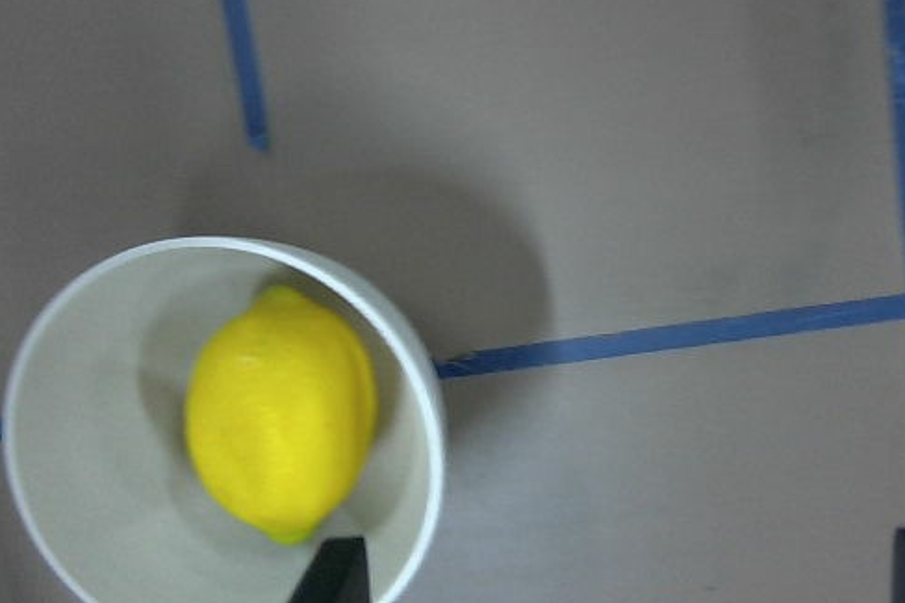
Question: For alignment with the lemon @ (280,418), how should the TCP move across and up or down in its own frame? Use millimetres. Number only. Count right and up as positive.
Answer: -117, -26

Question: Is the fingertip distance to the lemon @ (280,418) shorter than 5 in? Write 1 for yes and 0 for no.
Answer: 0

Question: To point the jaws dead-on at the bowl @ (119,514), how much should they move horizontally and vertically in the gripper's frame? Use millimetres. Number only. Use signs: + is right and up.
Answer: -188, -71

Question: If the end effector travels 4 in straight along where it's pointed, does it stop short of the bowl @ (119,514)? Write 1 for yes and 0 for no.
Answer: 1

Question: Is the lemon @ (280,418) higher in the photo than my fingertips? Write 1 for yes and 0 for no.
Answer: 1

